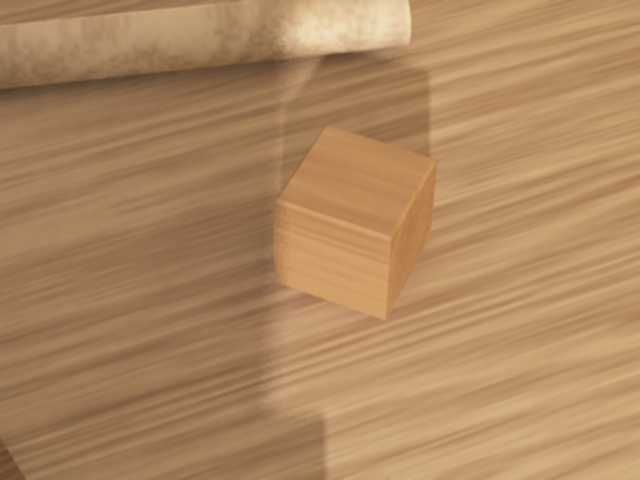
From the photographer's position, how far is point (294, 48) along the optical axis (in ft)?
1.896

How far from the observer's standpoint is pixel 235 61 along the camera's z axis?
57.9 centimetres

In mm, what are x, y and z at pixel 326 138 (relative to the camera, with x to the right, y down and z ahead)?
(2, -35, 498)

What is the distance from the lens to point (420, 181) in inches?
19.06

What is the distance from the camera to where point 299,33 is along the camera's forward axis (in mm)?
574

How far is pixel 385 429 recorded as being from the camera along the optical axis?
466mm

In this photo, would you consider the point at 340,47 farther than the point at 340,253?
Yes

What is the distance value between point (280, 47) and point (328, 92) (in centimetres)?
2.6

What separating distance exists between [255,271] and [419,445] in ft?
0.305

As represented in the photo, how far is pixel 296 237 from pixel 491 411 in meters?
0.088

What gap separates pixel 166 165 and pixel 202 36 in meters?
0.057

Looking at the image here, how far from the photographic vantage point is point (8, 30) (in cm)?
56.3

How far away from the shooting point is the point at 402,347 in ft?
1.606

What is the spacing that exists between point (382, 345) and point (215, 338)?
57mm

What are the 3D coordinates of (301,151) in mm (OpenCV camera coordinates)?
(-7, -34, 555)

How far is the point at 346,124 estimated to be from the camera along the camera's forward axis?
56.6cm

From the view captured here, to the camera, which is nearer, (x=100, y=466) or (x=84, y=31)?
(x=100, y=466)

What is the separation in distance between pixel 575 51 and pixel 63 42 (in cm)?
21.1

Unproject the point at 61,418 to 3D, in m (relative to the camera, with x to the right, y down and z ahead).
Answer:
(-0.085, 0.058, 0.468)

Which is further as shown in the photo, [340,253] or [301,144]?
[301,144]

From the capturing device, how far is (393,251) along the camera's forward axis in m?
0.474
